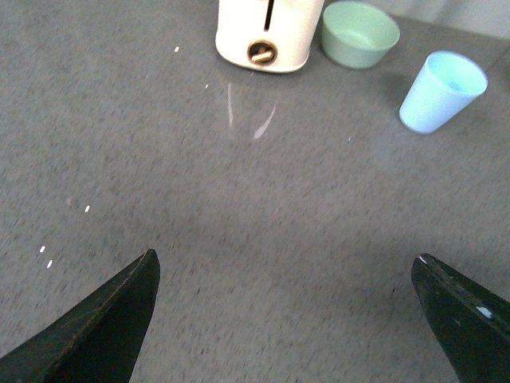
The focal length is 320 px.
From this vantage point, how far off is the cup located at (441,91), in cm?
37.1 centimetres
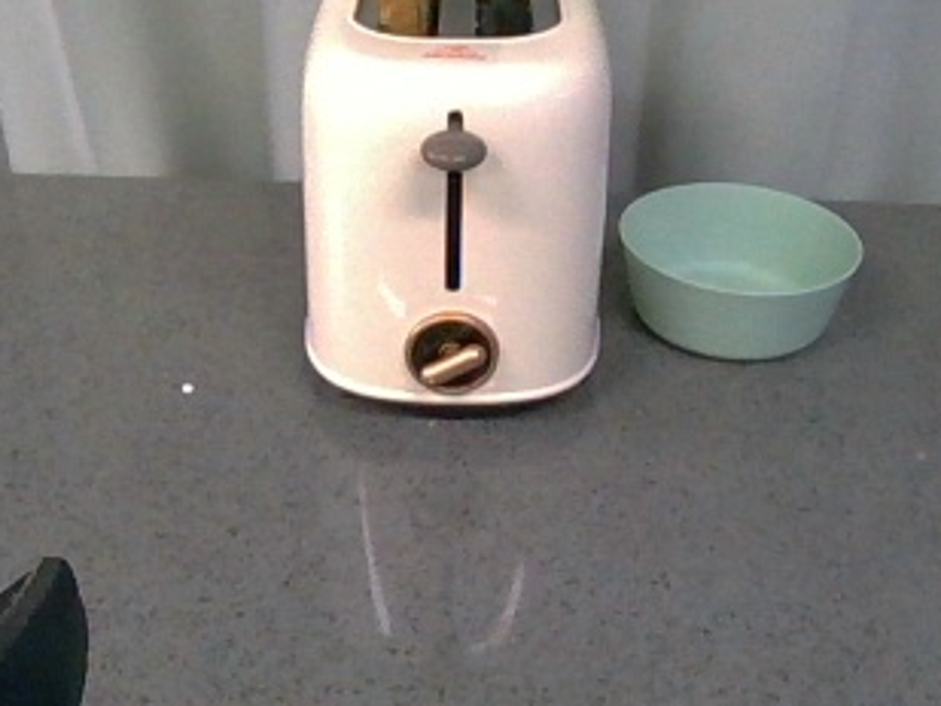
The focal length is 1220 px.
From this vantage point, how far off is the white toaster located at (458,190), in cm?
46.9 centimetres
